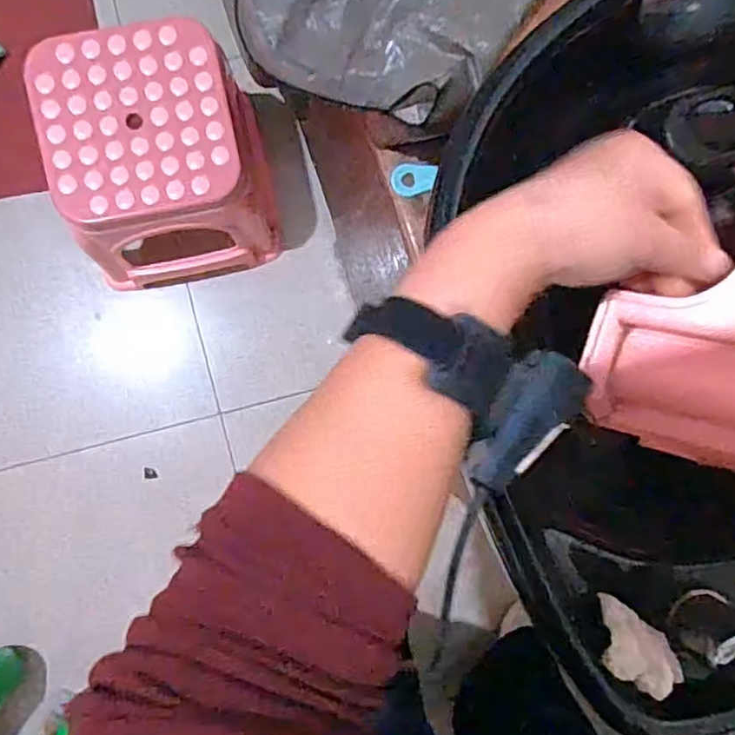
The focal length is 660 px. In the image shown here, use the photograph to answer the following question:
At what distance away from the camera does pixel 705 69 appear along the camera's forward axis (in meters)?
0.509

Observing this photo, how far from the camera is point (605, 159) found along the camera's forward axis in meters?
0.294

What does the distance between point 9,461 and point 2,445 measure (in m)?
0.036

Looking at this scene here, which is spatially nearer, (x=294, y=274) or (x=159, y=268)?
(x=159, y=268)

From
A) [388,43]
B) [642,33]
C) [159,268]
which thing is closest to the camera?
[642,33]

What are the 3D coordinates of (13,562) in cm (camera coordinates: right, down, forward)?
(-76.2, 42.0, 140.4)

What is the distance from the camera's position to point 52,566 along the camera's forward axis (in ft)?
4.712

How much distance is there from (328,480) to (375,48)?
1.421 feet

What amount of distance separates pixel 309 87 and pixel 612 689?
53.8 cm

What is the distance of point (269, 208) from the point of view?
3.886 feet

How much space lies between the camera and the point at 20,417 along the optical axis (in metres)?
1.306

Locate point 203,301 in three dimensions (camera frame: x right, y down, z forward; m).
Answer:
(-0.298, -0.119, 1.193)

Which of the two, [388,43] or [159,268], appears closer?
[388,43]

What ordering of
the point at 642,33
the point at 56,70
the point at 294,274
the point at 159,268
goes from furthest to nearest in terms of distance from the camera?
the point at 294,274, the point at 159,268, the point at 56,70, the point at 642,33

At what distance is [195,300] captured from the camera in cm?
118.0

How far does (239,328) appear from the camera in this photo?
124.3 centimetres

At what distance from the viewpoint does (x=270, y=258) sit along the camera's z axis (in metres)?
1.212

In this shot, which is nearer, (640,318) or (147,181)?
(640,318)

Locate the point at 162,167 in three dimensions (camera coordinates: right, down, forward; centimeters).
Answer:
(-26.8, -26.1, 85.3)

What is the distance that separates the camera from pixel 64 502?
1430mm

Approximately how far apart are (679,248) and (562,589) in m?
0.251

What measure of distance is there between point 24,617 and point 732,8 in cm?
162.5

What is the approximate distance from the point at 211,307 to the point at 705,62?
0.892 meters
